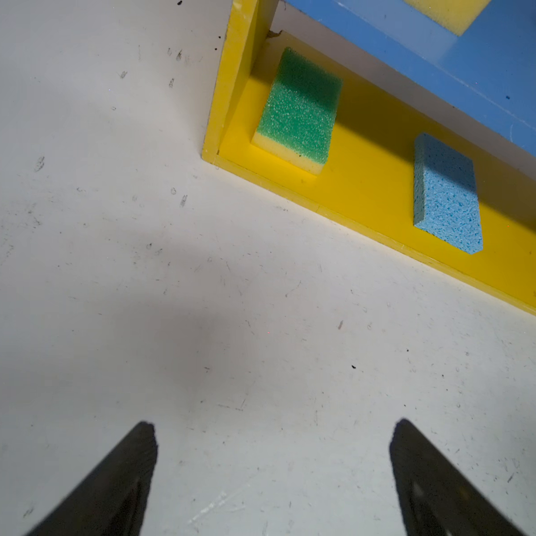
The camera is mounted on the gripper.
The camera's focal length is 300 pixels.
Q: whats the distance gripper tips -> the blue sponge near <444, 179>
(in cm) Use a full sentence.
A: From the fingertips, the distance to the blue sponge near <444, 179> comes to 33 cm.
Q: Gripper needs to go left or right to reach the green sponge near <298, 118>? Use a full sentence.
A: In the photo, the green sponge near <298, 118> is found to the right of the gripper.
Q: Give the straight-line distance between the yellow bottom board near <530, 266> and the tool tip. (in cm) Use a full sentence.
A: The distance separating the yellow bottom board near <530, 266> from the fingertips is 40 cm.
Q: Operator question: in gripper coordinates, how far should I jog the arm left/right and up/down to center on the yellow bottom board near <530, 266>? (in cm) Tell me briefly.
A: Move the gripper 30 cm right and 8 cm down.
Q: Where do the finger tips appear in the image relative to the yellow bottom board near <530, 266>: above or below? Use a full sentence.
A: In the image, the finger tips are below the yellow bottom board near <530, 266>.
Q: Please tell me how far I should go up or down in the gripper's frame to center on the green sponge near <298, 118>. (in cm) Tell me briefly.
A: Shift 7 cm up.
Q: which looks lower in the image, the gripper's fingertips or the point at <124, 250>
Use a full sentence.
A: In the image, the gripper's fingertips appear lower than the point at <124, 250>.
